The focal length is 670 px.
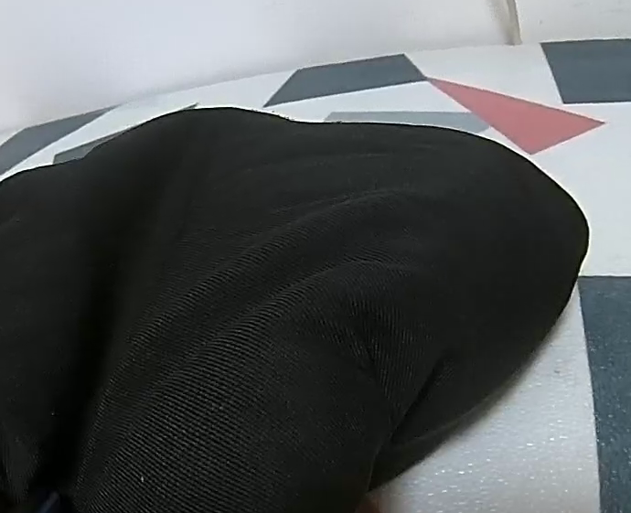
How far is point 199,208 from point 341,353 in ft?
0.169

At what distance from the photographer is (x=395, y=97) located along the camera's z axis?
0.414m

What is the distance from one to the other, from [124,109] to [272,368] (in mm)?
479

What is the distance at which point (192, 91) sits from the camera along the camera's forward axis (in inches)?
20.84

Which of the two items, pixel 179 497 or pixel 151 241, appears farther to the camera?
pixel 151 241

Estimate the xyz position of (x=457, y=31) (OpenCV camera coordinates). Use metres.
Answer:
(0.109, -0.165, 0.478)

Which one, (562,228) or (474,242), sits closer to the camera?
(474,242)

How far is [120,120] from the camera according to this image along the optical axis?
1.712ft

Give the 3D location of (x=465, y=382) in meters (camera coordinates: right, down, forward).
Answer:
(0.033, 0.026, 0.143)

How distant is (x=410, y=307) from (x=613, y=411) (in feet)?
0.295

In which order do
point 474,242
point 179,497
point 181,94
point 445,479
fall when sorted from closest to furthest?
1. point 179,497
2. point 474,242
3. point 445,479
4. point 181,94

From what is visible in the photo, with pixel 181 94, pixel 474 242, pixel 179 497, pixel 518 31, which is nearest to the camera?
pixel 179 497

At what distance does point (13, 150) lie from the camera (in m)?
0.538

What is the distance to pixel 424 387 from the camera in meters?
0.130

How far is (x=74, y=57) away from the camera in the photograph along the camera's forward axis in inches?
22.00

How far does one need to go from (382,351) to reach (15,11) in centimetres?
55.7

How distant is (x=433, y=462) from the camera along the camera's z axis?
0.177 m

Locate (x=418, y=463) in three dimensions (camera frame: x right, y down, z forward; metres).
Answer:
(0.029, 0.054, 0.177)

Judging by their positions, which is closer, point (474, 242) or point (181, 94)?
point (474, 242)

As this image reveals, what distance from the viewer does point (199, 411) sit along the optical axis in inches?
4.21

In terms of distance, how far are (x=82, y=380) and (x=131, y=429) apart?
2.4 centimetres

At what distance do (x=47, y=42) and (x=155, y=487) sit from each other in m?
0.550

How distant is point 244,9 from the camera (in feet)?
1.664
